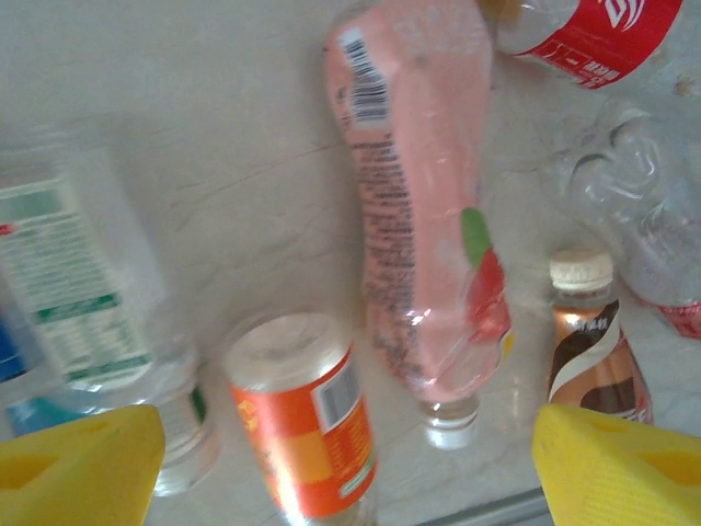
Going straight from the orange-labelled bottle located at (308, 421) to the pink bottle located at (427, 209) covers 0.097 metres.
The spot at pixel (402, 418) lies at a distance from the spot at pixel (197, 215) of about 0.169 metres.
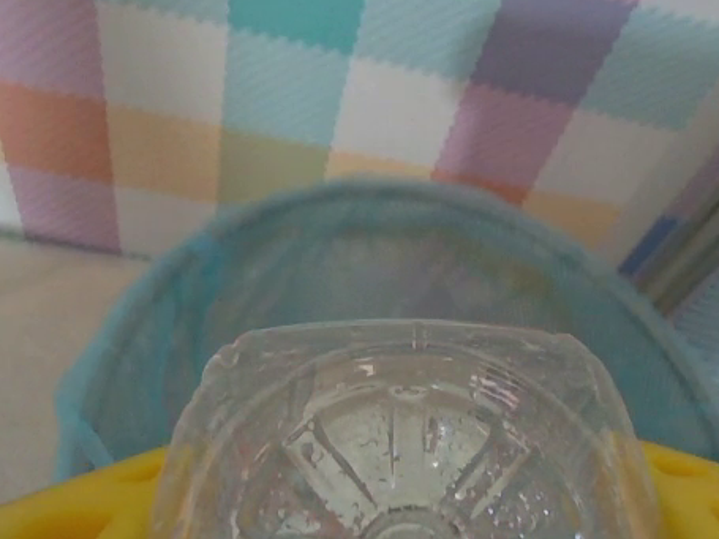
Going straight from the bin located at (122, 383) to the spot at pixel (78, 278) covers 0.387 metres.
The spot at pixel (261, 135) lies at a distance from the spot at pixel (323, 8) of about 0.122 metres.
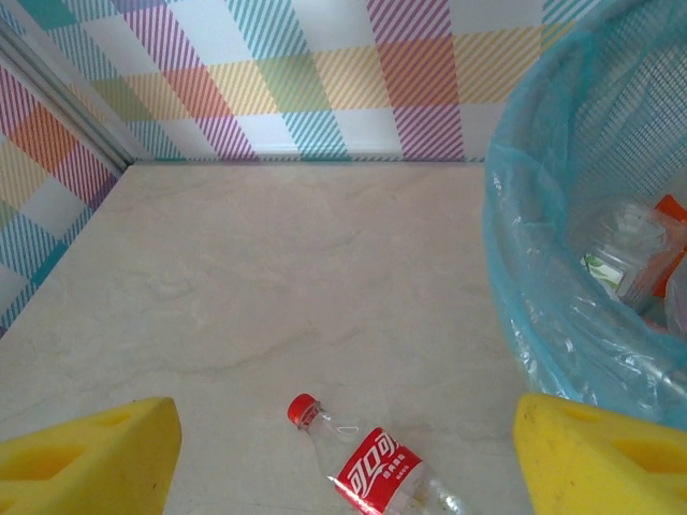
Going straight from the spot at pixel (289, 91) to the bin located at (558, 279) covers 0.517 metres.
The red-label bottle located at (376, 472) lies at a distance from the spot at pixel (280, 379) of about 0.172 metres.
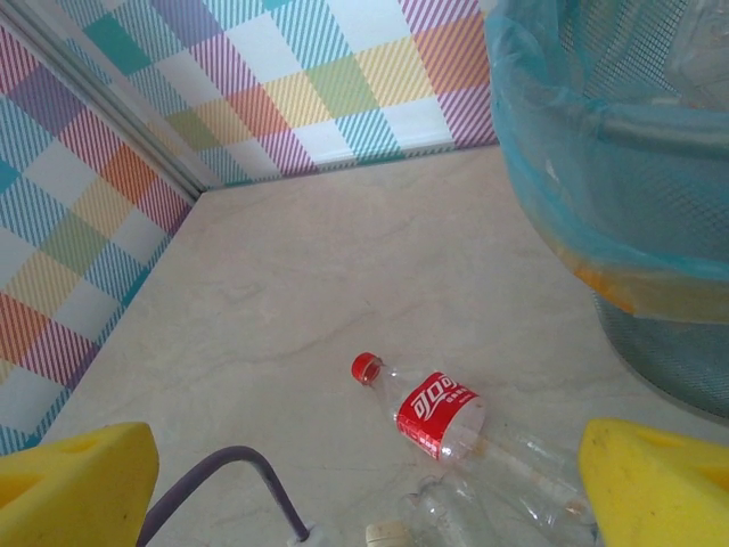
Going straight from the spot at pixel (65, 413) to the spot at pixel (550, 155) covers 0.810 metres.
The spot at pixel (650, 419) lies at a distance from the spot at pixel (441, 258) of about 0.267 metres.
